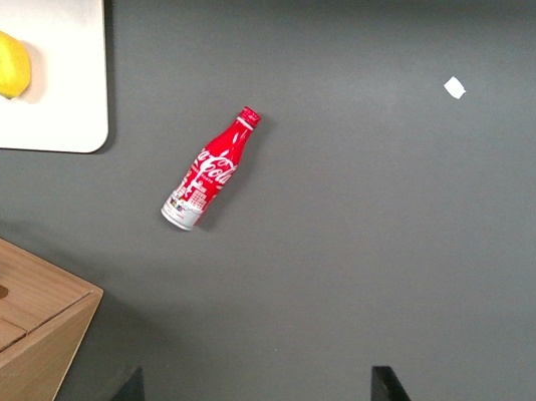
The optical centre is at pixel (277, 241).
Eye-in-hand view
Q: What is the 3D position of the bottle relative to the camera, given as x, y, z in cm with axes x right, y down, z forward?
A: (-7.8, -10.7, 51.0)
